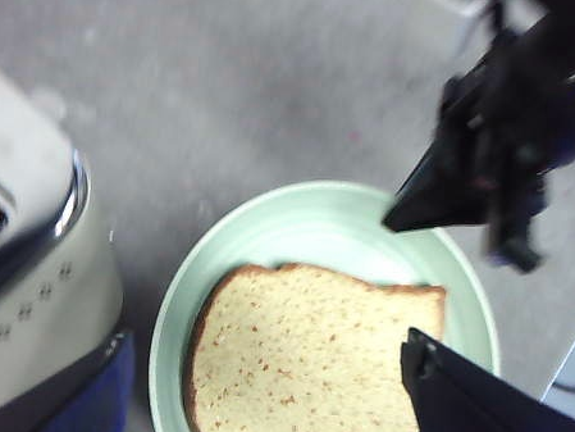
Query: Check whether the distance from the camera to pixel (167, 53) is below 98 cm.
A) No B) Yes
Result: B
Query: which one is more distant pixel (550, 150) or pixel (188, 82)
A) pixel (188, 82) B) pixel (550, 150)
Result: A
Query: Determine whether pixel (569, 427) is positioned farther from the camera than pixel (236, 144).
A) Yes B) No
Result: B
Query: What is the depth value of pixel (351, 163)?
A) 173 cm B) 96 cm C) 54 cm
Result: C
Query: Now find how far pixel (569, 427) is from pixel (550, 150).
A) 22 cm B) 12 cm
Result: A
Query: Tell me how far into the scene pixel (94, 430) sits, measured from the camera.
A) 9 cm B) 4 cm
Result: A
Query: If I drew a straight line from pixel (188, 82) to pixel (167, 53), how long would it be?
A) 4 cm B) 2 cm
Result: A
